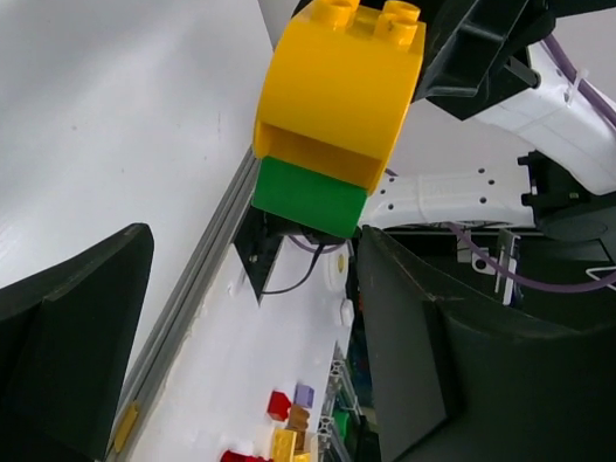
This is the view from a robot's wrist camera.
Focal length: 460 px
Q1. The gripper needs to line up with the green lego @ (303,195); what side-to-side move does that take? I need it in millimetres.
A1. Right: 16 millimetres.

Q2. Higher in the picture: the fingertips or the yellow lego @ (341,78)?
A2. The yellow lego @ (341,78).

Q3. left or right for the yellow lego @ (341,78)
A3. Right.

